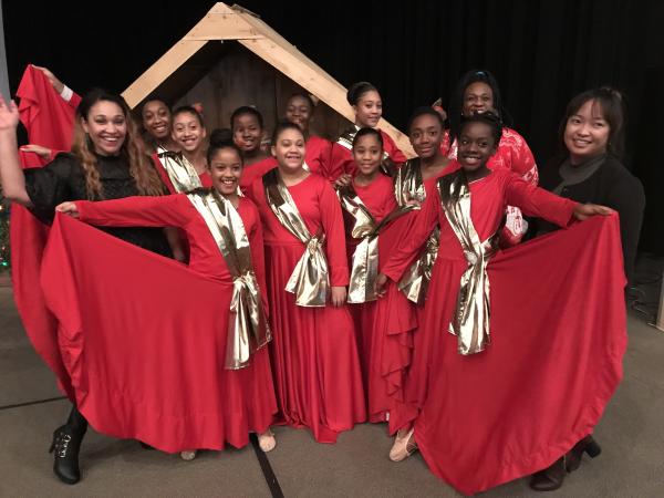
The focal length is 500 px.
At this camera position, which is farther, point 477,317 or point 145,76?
point 145,76

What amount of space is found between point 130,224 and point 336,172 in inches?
45.3

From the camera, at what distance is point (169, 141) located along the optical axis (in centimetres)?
274

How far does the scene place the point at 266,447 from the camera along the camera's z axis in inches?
88.3

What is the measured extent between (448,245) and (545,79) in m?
2.76

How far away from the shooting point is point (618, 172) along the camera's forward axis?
5.99 feet

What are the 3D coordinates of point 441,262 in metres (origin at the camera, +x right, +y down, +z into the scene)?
(0.44, 0.06, 2.03)

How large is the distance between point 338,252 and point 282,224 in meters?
0.27

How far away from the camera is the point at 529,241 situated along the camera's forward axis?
184cm

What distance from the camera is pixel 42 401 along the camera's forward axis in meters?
2.69

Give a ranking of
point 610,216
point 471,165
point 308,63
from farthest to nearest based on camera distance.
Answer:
point 308,63 → point 471,165 → point 610,216

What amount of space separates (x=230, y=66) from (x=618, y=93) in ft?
7.81

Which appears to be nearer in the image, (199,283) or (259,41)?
(199,283)

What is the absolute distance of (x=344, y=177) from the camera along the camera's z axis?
238 centimetres

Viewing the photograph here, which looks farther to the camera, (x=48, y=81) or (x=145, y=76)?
(x=145, y=76)

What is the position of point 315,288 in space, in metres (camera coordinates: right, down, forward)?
(-0.07, 0.17, 2.18)

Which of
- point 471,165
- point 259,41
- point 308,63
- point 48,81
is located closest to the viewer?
point 471,165

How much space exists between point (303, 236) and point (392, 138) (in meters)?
0.91

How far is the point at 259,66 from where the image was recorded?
336 cm

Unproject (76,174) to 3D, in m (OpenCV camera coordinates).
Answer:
(-0.98, -0.29, 1.93)

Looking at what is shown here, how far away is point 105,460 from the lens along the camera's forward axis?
2193 mm

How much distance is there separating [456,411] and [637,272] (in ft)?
11.3

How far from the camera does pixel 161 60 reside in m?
2.65
